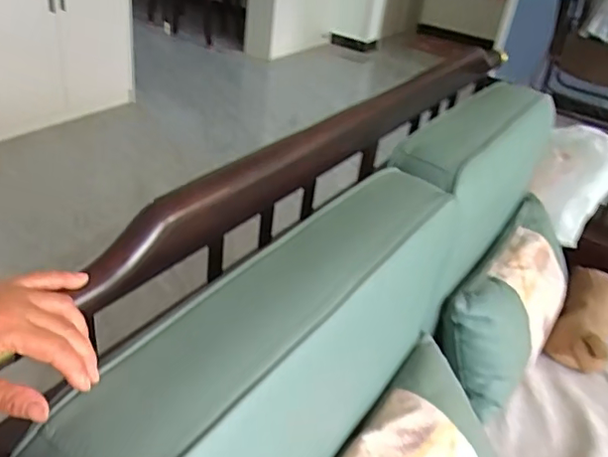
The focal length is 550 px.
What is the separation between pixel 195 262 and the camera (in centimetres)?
56.5

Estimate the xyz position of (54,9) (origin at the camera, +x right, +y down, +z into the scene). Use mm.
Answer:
(-1089, -953, 2391)

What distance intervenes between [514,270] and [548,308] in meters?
0.147

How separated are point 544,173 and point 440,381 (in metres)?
0.838

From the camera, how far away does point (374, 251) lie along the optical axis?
2.027 feet

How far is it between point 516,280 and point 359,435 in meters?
0.521

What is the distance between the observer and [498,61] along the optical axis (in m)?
1.290

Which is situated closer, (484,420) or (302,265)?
(302,265)

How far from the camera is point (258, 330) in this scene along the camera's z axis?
0.503 metres

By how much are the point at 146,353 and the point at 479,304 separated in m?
0.692

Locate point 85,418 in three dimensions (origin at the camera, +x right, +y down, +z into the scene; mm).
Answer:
(-166, 144, 417)

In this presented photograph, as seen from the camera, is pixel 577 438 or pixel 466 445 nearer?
pixel 466 445

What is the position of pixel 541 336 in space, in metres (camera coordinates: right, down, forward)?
(0.490, 0.223, 1.155)

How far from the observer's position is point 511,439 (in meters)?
1.062

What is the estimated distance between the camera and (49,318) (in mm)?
403

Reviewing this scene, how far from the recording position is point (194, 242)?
0.557 meters

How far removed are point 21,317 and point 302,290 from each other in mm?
255

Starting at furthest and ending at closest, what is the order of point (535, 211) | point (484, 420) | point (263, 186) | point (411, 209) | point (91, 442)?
1. point (535, 211)
2. point (484, 420)
3. point (411, 209)
4. point (263, 186)
5. point (91, 442)

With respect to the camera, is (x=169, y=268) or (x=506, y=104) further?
(x=506, y=104)

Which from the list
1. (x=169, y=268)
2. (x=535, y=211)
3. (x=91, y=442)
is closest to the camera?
(x=91, y=442)

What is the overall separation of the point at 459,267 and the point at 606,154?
61.1 centimetres

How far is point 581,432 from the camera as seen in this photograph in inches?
43.05

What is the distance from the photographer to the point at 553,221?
1.383 m
